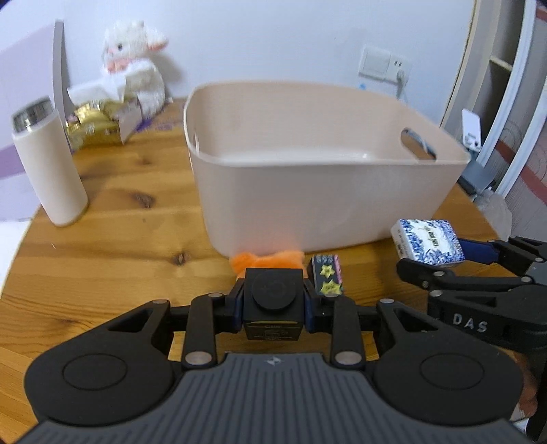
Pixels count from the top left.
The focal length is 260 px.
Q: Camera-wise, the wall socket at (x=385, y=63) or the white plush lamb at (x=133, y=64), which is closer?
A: white plush lamb
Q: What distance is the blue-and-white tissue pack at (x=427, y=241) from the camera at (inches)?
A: 7.2
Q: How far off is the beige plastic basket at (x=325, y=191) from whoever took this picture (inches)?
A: 7.1
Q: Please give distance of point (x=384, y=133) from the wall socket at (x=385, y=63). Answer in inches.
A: 15.7
